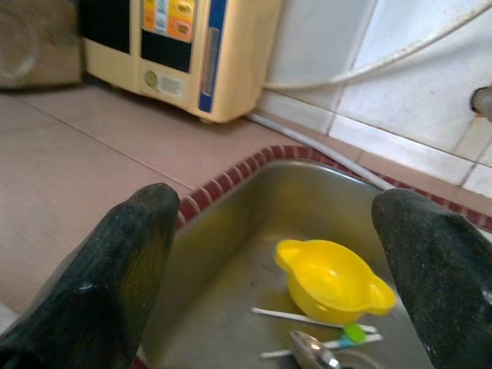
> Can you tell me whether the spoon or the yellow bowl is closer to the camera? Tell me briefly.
The spoon.
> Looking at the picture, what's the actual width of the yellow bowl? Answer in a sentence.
I'd put it at 12.3 cm.
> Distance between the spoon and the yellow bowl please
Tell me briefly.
8.9 cm
